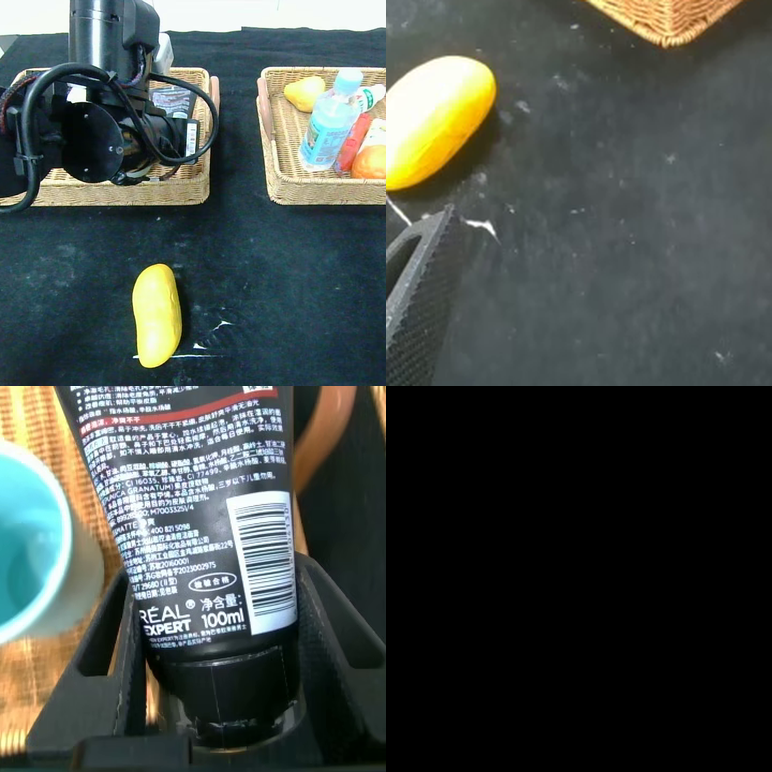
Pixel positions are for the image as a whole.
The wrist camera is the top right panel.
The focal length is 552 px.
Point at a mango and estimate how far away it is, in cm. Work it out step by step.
Position in the image: (419, 121)
Edge pixels: (386, 92), (451, 157)
Apparent size = √((451 - 386)² + (157 - 92)²) = 92 px
Physical size ≈ 6.1 cm
Distance = focal length × physical size / apparent size = 552 × 6.1 / 92 = 36.6 cm
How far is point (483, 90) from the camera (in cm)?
38.3
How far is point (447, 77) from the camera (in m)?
0.375
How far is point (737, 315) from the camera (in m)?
0.316
